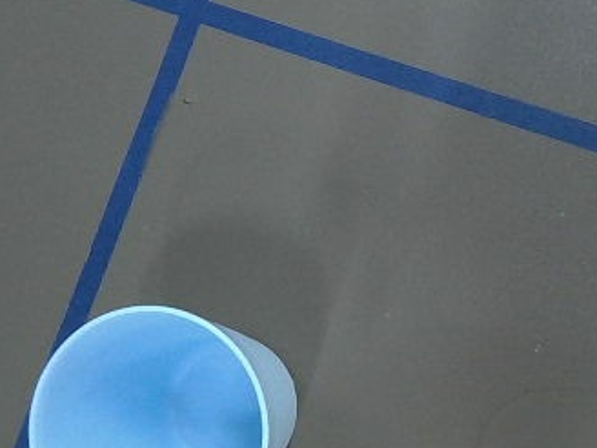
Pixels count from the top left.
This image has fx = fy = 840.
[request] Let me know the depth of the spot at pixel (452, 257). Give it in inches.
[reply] Roughly 12.9 in.
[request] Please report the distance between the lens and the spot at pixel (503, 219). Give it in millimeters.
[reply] It's about 325 mm away.
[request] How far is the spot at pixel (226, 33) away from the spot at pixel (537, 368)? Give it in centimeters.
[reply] 18.8 cm or so.
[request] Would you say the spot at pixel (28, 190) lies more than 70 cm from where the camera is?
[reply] No
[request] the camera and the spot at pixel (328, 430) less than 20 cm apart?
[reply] No
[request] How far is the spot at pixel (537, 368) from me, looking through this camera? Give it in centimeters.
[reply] About 31.6 cm.
